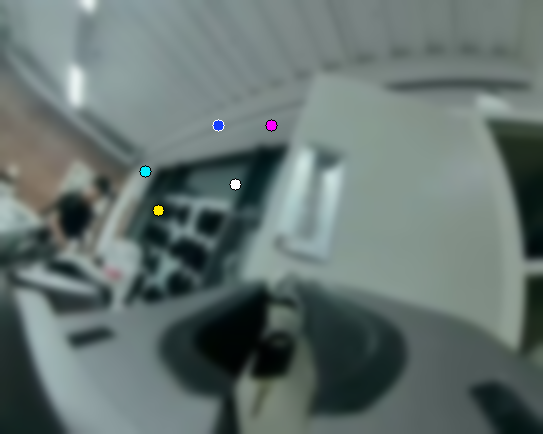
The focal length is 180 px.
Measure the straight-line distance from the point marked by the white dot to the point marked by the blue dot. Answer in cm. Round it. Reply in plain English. 65 cm or so.
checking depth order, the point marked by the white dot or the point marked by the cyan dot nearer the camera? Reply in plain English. Looks like the point marked by the white dot.
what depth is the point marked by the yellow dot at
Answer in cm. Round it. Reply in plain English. 238 cm, roughly.
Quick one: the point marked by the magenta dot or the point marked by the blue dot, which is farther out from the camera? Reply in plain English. I'd go with the point marked by the blue dot.
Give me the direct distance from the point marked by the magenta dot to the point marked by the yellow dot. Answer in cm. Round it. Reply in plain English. Roughly 207 cm.
